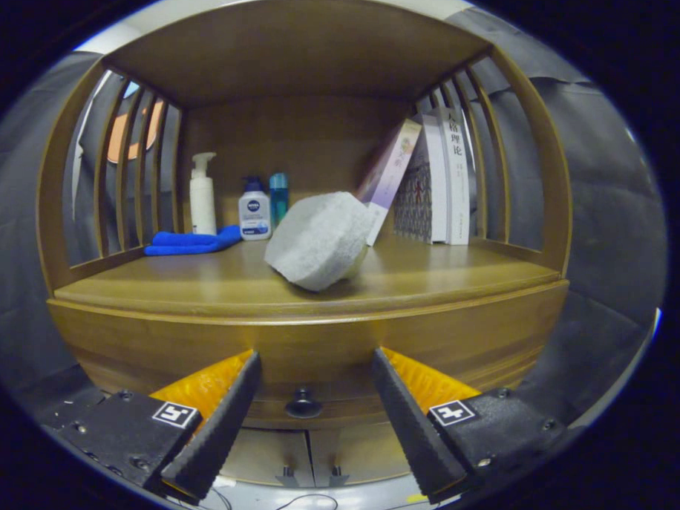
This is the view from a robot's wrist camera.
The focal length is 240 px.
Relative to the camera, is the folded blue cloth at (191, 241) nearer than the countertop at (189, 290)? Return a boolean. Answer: False
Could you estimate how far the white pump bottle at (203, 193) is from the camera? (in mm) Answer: Approx. 361 mm.
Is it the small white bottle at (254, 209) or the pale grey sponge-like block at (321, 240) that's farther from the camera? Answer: The small white bottle.
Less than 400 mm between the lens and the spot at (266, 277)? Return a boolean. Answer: True
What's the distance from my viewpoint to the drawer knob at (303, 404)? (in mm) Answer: Approx. 124 mm.
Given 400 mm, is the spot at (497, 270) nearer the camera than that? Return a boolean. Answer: True
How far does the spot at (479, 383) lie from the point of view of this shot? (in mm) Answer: Approx. 171 mm.
